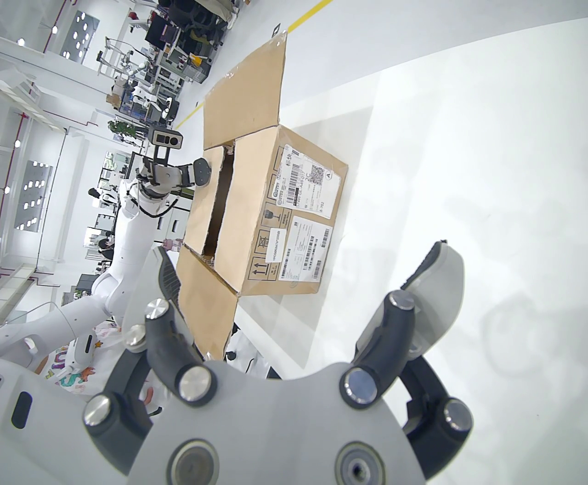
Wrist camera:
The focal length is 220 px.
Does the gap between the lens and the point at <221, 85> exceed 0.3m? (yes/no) Yes.
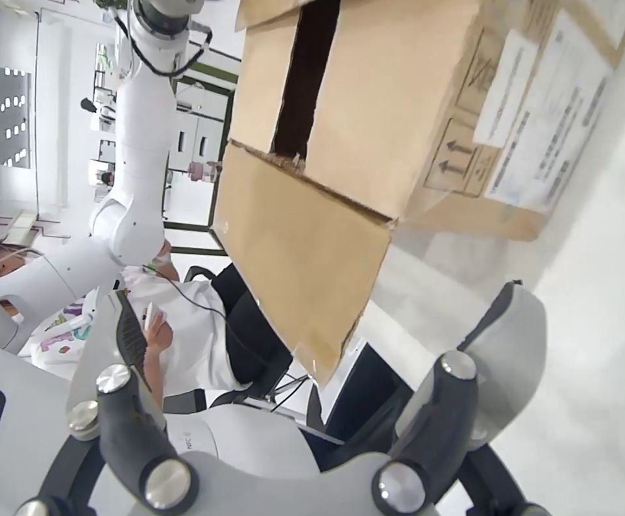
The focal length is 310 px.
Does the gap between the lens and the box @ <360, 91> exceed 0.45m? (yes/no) No.
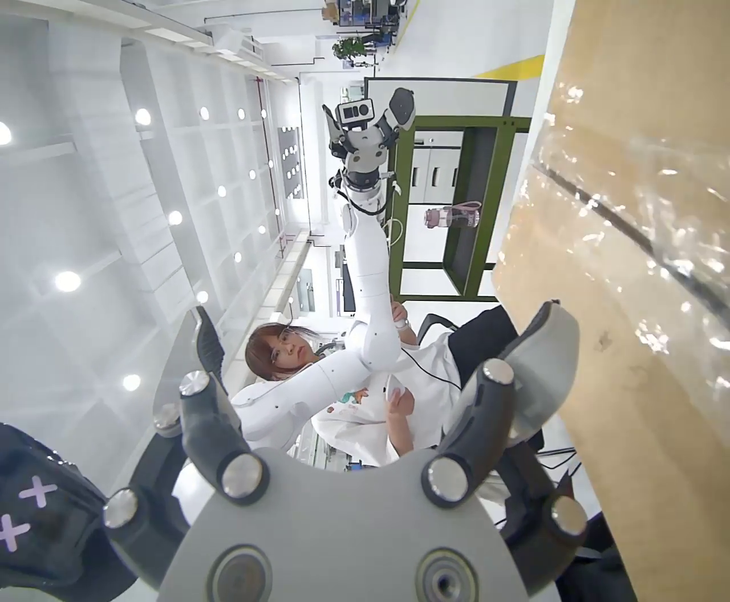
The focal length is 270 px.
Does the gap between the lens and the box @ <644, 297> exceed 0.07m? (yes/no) Yes.
